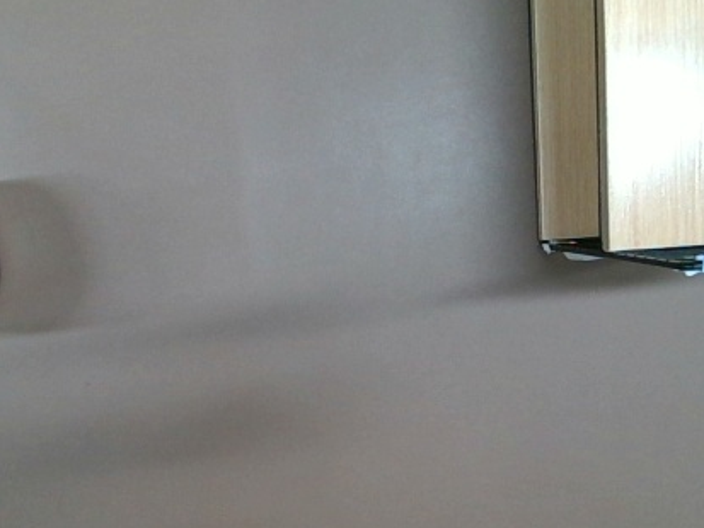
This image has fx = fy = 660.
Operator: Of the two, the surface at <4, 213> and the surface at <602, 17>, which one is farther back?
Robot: surface at <4, 213>
